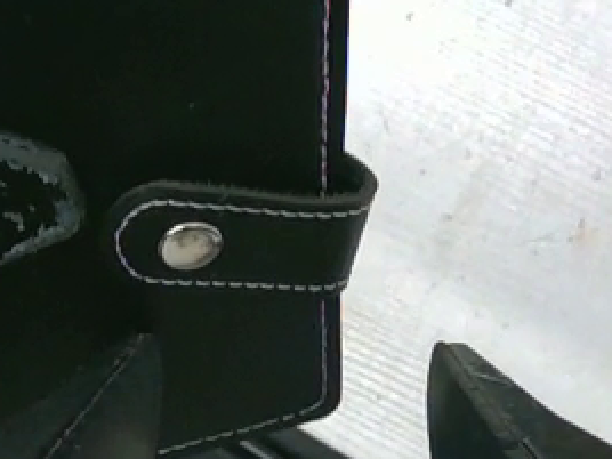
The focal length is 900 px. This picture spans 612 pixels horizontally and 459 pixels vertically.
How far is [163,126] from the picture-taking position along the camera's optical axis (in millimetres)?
125

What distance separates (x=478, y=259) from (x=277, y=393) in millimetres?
216

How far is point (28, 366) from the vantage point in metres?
0.146

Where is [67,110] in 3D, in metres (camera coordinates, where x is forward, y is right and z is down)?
(0.120, -0.032, -0.016)

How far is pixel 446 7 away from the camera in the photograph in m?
0.365

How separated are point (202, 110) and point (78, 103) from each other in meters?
0.017

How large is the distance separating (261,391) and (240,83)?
0.195ft

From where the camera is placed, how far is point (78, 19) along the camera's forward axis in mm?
113

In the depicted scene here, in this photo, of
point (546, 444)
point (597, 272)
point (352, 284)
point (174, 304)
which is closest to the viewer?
point (546, 444)

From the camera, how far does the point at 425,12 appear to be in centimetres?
36.8

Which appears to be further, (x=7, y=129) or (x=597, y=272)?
(x=597, y=272)

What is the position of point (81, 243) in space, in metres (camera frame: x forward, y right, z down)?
(0.133, -0.033, 0.002)

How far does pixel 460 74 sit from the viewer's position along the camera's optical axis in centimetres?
36.4

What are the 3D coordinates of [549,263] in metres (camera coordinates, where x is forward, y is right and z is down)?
(0.355, 0.096, 0.014)

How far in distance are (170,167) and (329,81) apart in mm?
26

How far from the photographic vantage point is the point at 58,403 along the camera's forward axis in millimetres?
110

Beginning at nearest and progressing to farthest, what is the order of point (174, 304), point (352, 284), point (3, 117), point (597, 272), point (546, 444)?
point (546, 444) < point (3, 117) < point (174, 304) < point (597, 272) < point (352, 284)

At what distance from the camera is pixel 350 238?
14.4 cm

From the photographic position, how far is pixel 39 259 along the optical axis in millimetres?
134

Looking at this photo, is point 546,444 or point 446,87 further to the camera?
point 446,87

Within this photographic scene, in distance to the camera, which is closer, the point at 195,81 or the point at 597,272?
the point at 195,81

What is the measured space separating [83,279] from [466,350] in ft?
0.197
